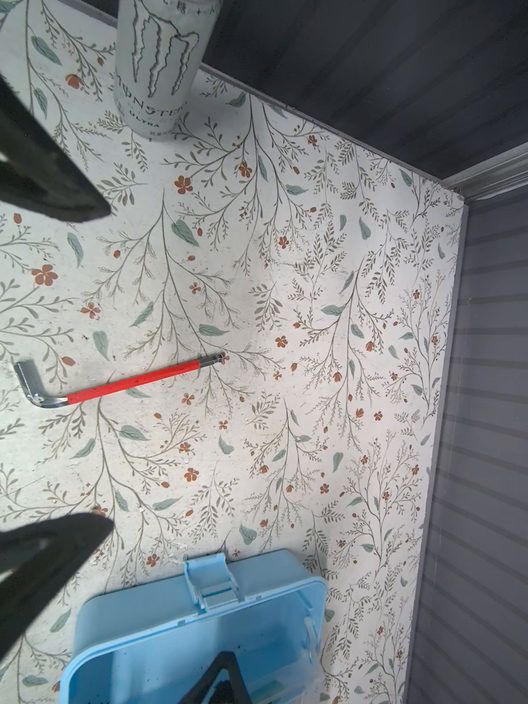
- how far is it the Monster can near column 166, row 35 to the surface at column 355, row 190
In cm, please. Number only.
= 30
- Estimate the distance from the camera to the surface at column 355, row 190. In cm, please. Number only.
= 44
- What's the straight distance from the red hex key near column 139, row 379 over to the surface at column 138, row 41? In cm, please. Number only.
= 27
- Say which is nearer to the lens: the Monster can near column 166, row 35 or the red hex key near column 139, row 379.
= Monster can
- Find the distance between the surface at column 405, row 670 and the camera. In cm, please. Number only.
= 56
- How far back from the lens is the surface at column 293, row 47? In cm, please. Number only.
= 36
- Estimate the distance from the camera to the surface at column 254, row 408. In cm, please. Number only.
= 38
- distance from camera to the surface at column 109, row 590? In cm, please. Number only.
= 32
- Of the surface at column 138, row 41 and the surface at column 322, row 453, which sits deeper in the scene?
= surface at column 322, row 453
